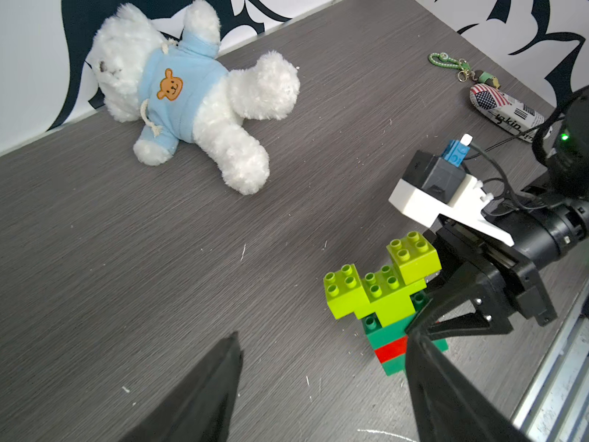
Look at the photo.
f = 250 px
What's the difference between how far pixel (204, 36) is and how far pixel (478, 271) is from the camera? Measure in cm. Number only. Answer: 16.8
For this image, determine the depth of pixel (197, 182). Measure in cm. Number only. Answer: 39.7
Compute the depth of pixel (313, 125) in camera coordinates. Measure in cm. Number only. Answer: 44.0
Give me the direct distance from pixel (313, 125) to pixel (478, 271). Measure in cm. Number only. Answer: 34.7
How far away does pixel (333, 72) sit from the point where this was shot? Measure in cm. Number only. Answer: 49.2
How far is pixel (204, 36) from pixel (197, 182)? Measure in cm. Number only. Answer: 18.8
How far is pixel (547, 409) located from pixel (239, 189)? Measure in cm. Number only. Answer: 48.0
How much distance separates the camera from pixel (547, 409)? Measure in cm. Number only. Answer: 28.9
